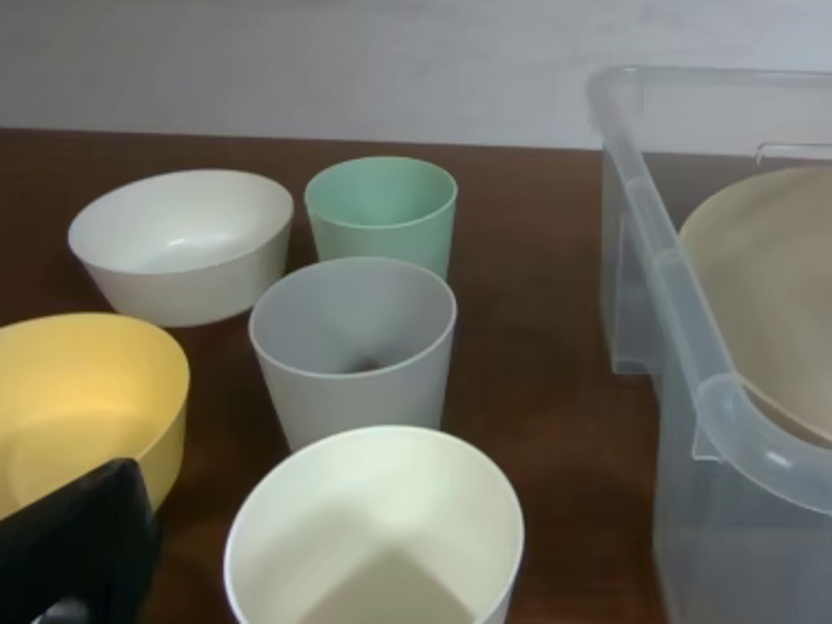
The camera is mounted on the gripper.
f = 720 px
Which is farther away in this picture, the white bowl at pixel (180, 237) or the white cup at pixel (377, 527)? the white bowl
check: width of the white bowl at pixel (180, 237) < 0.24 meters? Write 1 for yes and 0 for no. 1
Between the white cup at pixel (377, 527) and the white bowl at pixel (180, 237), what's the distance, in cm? approx. 29.0 centimeters
